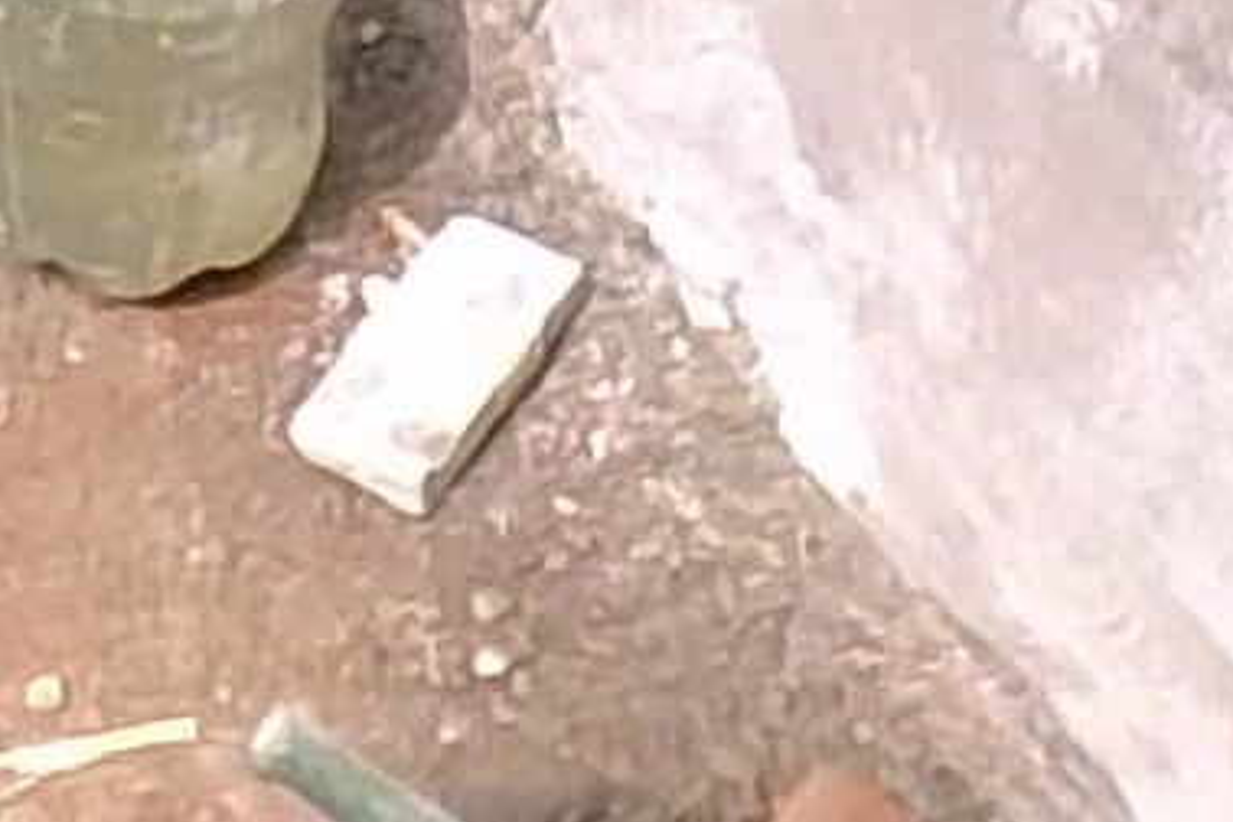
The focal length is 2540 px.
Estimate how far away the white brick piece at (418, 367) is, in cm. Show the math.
Edge pixels: (516, 232), (359, 490)
True size: about 19.6 cm
Size in pixels = sqrt((516 - 359)^2 + (490 - 232)^2) = 302 px
Depth = focal length * true size / size in pixels = 2540 * 19.6 / 302 = 164.8 cm
